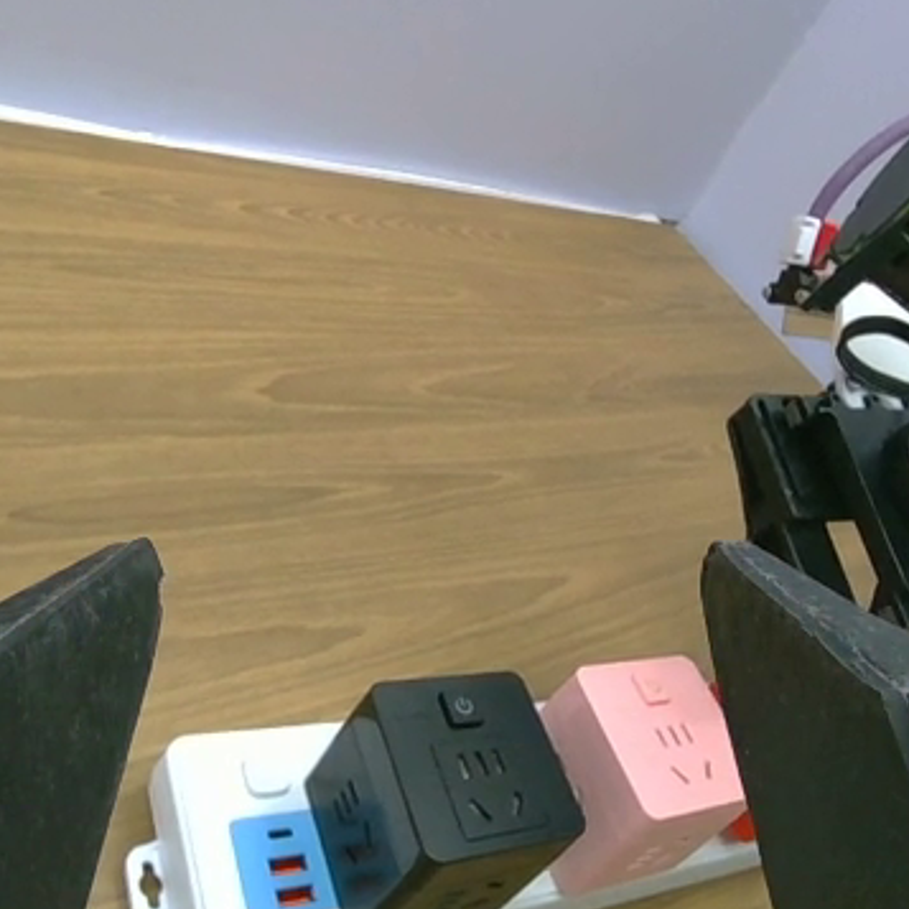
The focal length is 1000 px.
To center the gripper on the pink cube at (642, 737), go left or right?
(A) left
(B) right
(B)

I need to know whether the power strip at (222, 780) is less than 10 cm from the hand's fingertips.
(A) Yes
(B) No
(B)

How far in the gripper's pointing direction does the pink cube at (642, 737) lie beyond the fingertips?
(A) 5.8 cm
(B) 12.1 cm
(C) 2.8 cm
(A)

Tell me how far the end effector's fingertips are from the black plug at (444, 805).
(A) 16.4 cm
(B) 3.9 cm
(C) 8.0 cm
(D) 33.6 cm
(A)

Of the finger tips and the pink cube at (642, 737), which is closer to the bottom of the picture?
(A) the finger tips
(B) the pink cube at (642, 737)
(B)

